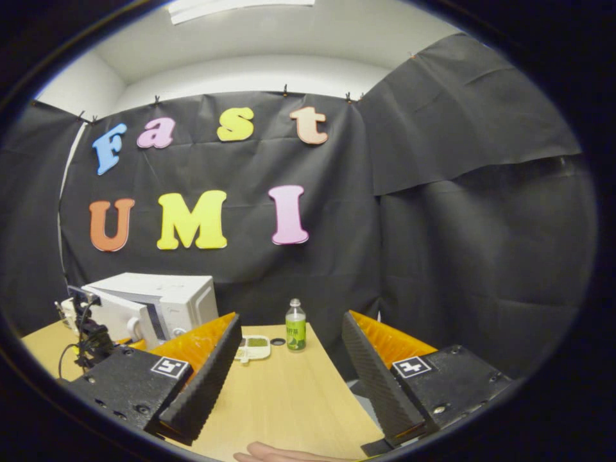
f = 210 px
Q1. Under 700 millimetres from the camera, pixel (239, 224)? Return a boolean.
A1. False

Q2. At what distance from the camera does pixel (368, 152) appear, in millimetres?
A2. 998 millimetres.

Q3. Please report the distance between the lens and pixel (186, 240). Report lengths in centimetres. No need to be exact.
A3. 84 centimetres.

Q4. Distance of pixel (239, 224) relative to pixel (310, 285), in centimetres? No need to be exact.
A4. 46 centimetres.

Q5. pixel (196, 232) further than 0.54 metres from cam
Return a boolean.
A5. True

